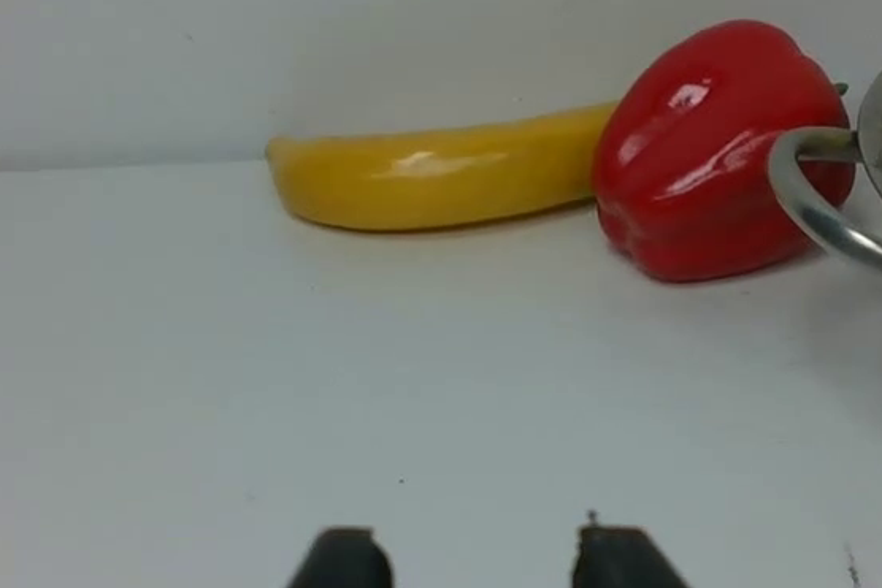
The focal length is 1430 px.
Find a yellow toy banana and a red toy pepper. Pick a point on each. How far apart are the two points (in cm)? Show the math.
Yellow toy banana: pixel (449, 176), depth ≈ 52.5 cm
Red toy pepper: pixel (732, 89), depth ≈ 48.0 cm
Offset across the image ≈ 9.8 cm
Depth offset = 52.5 - 48.0 = 4.5 cm
Distance = √(offset across the image² + depth offset²) = √(9.8² + 4.5²) = 10.8 cm
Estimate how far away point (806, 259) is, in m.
0.514
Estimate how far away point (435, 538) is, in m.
0.397
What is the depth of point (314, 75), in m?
0.584
